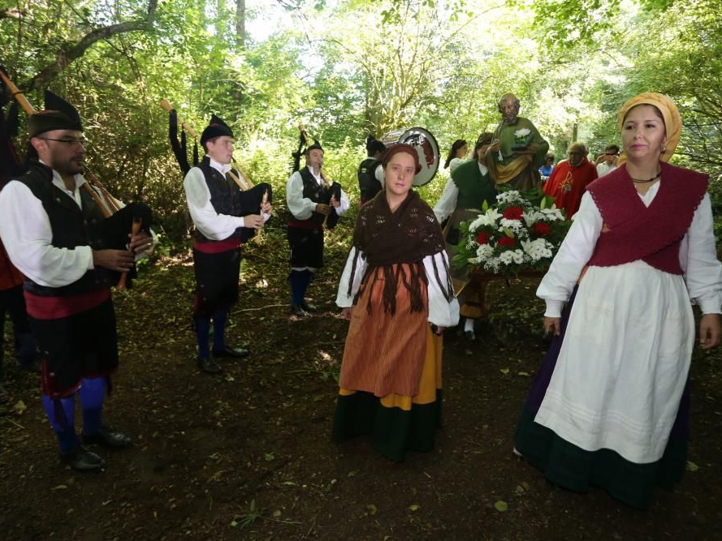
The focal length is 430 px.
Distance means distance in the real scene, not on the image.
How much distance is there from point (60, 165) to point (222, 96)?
1085 cm

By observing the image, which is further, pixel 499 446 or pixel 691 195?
pixel 499 446

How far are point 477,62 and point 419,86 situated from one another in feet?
9.61

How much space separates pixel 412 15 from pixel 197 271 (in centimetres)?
1124

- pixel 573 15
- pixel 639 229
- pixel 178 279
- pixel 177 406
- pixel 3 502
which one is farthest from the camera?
pixel 573 15

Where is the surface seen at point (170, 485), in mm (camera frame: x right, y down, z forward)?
(-1346, 1521, 3124)

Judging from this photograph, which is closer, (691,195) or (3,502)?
(691,195)

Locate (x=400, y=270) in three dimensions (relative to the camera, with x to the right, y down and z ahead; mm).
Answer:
(282, 0, 3054)

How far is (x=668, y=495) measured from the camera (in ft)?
9.31

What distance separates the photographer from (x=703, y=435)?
11.2 feet

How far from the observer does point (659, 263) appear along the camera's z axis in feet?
7.86

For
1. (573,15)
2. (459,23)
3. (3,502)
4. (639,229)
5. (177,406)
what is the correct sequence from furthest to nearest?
(459,23) > (573,15) > (177,406) > (3,502) > (639,229)

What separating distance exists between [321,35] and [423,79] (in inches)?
134

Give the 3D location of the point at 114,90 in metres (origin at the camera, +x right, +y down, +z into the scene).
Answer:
(-4.13, -3.02, 7.45)

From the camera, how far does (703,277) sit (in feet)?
8.15

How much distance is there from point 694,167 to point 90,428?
1285 centimetres

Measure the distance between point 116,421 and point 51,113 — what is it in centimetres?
254

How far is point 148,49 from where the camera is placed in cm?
761

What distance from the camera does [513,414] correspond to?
3.83 metres

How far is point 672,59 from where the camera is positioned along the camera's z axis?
30.6 ft

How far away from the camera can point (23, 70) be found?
6.46 m

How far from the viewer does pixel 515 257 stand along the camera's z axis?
4101 millimetres

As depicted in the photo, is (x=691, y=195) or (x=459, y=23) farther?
(x=459, y=23)
